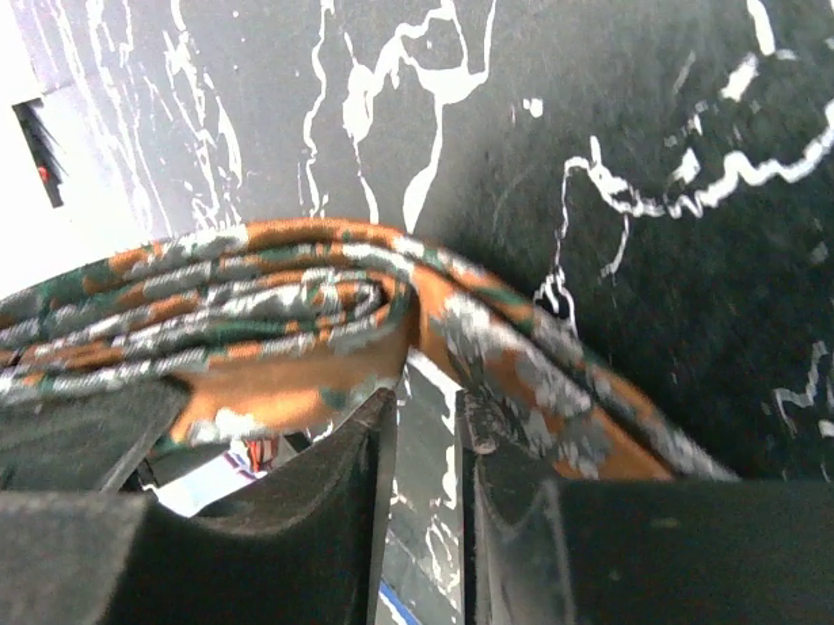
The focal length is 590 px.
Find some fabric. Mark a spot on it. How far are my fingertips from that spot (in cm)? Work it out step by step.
Where the fingertips would meet: pixel (421, 401), depth ≈ 14.9 cm
Fabric: pixel (273, 311), depth ≈ 12.9 cm
Ahead = object depth - fingertip depth = 12.9 - 14.9 = -2.0 cm
Right of the fingertips ≈ -3.1 cm
Down from the fingertips ≈ -2.2 cm
Distance = √(ahead² + right² + down²) = √((-2.0)² + (-3.1)² + (-2.2)²) = 4.3 cm
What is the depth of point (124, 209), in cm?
37.5
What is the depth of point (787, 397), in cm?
9.8
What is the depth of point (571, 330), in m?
0.129
